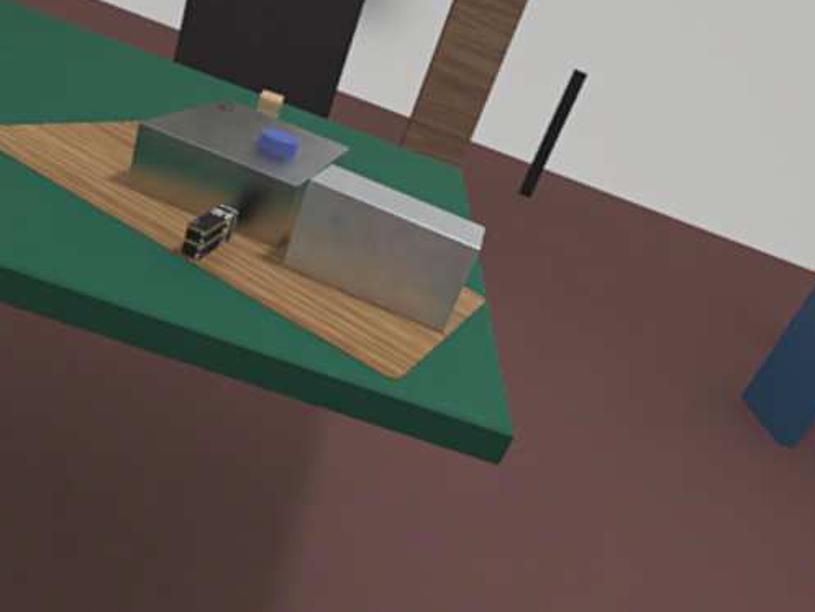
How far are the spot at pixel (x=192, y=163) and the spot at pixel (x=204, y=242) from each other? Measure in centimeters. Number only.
9.4

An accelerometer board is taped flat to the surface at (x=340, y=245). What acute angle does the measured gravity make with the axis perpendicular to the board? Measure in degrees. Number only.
90

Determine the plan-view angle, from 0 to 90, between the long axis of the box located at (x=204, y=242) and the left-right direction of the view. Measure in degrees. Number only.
79

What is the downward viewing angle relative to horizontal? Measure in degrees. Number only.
24

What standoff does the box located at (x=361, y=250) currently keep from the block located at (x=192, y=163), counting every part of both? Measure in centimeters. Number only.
1.4

